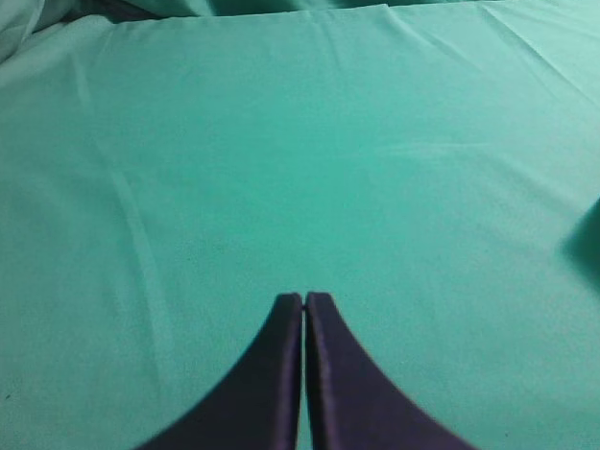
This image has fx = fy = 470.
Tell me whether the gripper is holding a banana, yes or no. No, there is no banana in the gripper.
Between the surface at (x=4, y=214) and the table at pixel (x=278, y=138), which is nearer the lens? The surface at (x=4, y=214), it seems.
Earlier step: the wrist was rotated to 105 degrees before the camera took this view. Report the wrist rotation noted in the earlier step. The wrist was rotated to 105 degrees.
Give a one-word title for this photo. Cloth
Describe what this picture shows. A smooth green cloth covers a flat surface, with dark gripper fingers reaching in from the bottom and a darker green patch at the right edge.
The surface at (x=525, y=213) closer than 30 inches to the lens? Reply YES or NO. YES
